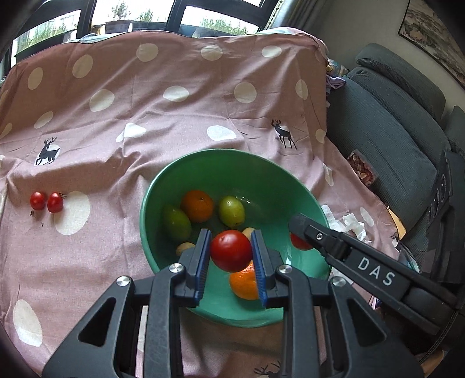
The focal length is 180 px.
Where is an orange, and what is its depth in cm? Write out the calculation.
Pixel: (197, 205)
Edge pixels: (187, 192), (208, 219)
Apparent size = sqrt((208 - 187)^2 + (219 - 192)^2) = 34 px
True size ≈ 4.1 cm
Distance = focal length * true size / apparent size = 180 * 4.1 / 34 = 21.7 cm
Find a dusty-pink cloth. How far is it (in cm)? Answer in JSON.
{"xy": [92, 118], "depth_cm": 28.1}
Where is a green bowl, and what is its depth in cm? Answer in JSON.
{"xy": [270, 193], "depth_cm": 25.1}
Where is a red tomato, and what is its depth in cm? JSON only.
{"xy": [231, 248], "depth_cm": 10.4}
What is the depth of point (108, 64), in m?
0.299
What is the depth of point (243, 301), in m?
0.170
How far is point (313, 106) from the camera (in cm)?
51.2
